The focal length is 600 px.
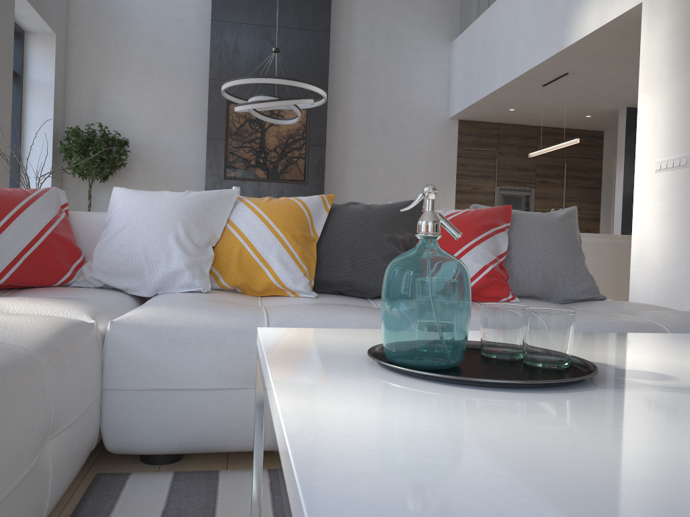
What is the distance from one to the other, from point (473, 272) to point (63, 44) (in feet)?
22.6

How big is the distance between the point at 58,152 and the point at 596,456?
7.81 meters

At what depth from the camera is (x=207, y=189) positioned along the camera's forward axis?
745 cm

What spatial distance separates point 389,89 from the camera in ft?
26.8

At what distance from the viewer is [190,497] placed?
1.41 metres

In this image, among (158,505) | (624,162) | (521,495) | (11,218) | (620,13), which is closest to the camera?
(521,495)

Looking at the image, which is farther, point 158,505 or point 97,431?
point 97,431

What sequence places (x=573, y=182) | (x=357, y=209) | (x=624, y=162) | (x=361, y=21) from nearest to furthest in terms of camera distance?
(x=357, y=209)
(x=624, y=162)
(x=361, y=21)
(x=573, y=182)

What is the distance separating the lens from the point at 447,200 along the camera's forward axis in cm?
835

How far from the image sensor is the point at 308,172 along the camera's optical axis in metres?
7.67

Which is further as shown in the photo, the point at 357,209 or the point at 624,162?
the point at 624,162

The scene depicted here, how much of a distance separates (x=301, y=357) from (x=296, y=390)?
21cm

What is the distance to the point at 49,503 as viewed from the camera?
1124mm

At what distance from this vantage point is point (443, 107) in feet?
27.3

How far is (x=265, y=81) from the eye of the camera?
5.23 metres

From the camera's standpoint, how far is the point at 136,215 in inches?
86.9

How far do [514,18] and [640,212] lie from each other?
3096 mm

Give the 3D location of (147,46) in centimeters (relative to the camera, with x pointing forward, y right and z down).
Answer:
(760, -251, -270)

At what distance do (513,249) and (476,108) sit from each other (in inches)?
222

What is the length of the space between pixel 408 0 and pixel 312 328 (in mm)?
7940

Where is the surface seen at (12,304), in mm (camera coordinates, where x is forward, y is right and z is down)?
(1568, -873, 121)

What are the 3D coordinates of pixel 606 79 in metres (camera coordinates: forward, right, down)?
(6.25, 2.73, -1.87)

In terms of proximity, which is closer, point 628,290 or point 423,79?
point 628,290
